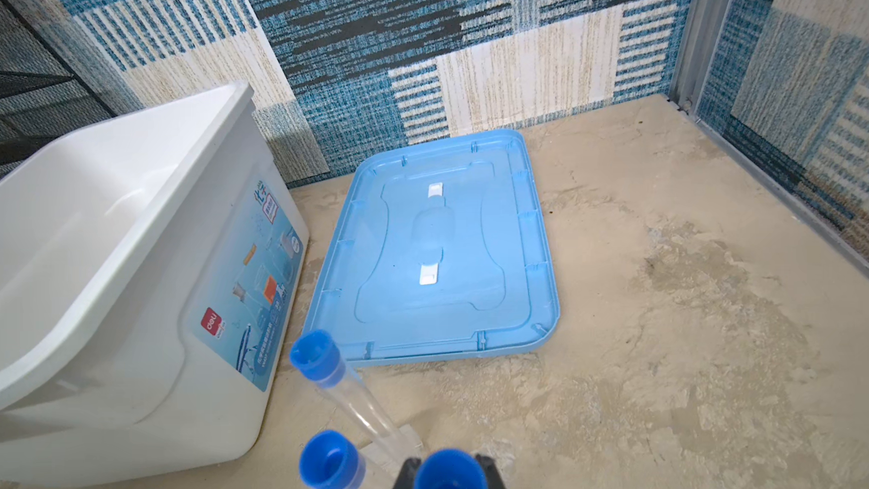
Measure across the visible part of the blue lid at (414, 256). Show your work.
Real size ≈ 25.4 cm
Endpoints: (320, 272), (545, 235)
Size in pixels = sqrt((545 - 320)^2 + (272 - 235)^2) = 228 px
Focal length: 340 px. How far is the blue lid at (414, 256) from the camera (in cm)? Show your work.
Distance = focal length * real size / size in pixels = 340 * 25.4 / 228 = 37.9 cm
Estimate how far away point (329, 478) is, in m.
0.104
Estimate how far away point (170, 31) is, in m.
0.435
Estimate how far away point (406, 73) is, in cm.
48.6
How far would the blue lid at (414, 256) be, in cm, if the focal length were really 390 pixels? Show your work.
Distance = focal length * real size / size in pixels = 390 * 25.4 / 228 = 43.4 cm
